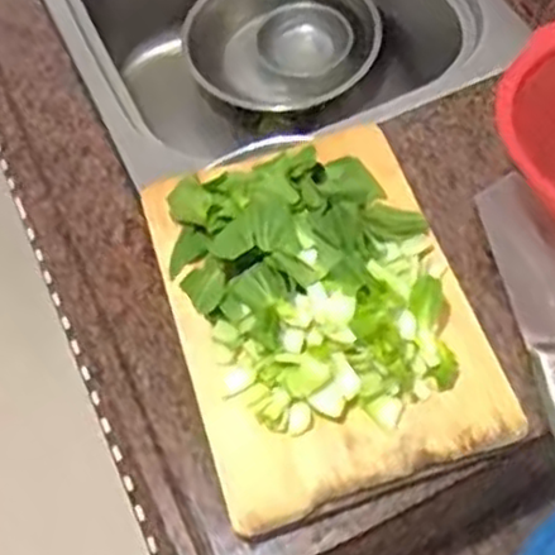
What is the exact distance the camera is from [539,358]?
621 millimetres

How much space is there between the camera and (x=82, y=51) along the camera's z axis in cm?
83.9

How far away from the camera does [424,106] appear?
779 millimetres

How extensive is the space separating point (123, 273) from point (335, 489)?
9.82 inches

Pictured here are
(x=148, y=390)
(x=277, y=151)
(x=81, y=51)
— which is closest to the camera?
(x=148, y=390)

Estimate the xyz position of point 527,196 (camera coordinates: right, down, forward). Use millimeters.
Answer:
(213, -69, 719)

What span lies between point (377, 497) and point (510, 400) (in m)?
0.12

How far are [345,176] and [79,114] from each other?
0.26 meters

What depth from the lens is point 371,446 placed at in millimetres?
608

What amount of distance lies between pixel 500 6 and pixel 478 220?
250 mm

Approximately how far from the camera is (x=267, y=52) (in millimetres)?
1056

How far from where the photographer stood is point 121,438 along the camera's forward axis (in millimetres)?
631

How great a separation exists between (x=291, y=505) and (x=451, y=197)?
0.954ft

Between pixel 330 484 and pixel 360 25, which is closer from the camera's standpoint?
pixel 330 484

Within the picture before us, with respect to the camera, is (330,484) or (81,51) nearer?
(330,484)

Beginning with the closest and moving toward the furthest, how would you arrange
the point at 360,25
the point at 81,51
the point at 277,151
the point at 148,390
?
the point at 148,390, the point at 277,151, the point at 81,51, the point at 360,25

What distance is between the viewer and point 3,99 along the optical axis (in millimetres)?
809

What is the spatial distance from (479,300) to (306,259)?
0.15 meters

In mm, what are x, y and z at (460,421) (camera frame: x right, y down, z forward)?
(130, 103, 610)

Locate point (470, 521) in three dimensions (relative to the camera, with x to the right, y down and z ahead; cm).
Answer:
(16.0, 20.2, 71.0)

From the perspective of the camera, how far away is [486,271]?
0.69 meters

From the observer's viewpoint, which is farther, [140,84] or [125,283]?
[140,84]

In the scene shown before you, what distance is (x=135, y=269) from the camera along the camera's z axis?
2.344ft
